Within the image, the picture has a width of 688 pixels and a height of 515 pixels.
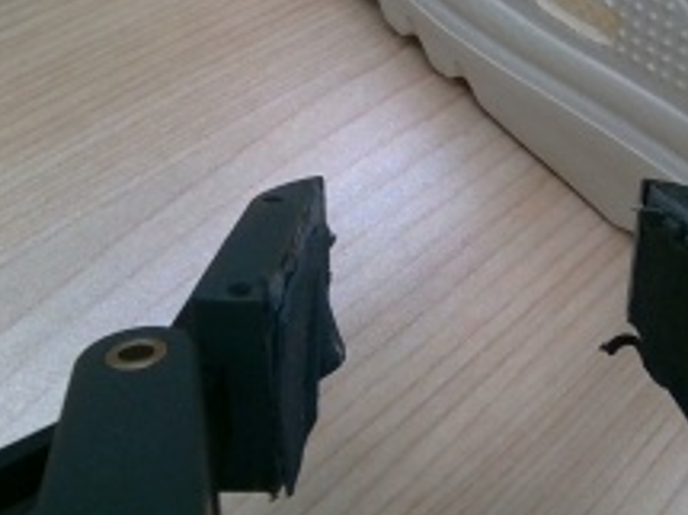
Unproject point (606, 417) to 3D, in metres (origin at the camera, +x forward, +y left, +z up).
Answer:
(0.149, -0.058, -0.035)

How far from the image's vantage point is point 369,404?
0.14 meters

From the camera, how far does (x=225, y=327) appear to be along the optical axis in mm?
76

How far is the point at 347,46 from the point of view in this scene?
6.69 inches

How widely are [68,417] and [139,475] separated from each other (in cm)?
1.1

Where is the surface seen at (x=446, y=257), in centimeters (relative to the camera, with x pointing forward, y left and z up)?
(15.6, -2.3, 0.0)

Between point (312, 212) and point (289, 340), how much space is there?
0.02 meters

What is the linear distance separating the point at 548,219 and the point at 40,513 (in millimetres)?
132

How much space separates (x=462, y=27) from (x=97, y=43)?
83 millimetres

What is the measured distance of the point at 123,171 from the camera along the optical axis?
0.15 meters

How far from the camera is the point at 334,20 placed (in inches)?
6.76

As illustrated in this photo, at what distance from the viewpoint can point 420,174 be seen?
0.531 ft

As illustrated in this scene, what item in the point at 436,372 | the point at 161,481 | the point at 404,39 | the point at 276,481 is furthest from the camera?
the point at 404,39

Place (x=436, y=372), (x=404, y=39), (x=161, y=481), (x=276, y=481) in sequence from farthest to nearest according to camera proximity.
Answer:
(x=404, y=39) → (x=436, y=372) → (x=276, y=481) → (x=161, y=481)

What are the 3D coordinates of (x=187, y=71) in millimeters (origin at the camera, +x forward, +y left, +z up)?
(163, 36, 43)

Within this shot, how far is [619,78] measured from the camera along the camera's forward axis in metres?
0.13

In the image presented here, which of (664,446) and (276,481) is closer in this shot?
(276,481)

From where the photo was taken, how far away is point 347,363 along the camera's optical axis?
146mm

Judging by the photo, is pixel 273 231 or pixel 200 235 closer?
pixel 273 231

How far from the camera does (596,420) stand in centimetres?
14.9

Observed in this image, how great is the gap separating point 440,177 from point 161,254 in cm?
6.4

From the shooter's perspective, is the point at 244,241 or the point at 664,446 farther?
the point at 664,446

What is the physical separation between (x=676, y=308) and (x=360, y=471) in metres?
0.07
